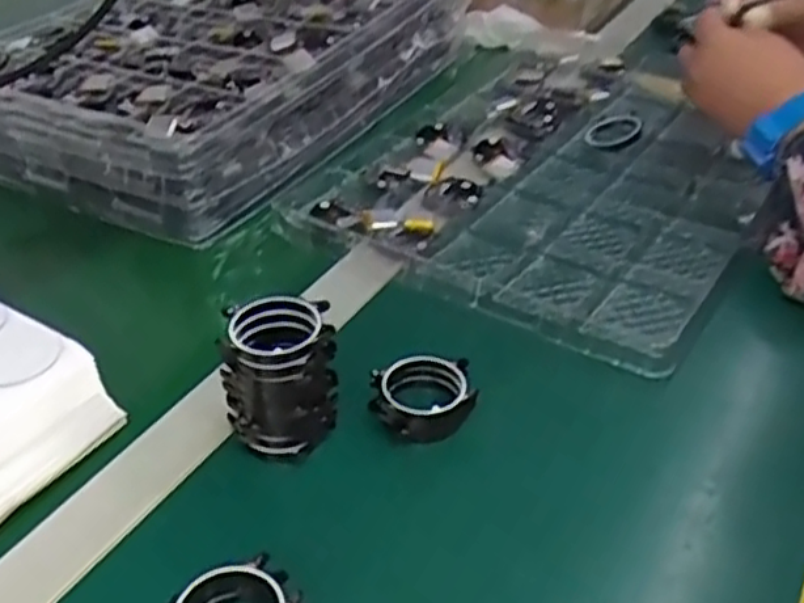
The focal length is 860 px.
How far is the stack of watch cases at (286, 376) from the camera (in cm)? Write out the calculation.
Opposite edges: (279, 295), (279, 458)
True size ≈ 8.3 cm
Apparent size = 458 − 295 = 163 px
Depth = focal length × true size / apparent size = 860 × 8.3 / 163 = 43.8 cm
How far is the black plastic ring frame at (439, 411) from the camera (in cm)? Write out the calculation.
Opposite edges: (369, 401), (476, 401)
True size ≈ 5.9 cm
Apparent size = 476 − 369 = 107 px
Depth = focal length × true size / apparent size = 860 × 5.9 / 107 = 47.4 cm
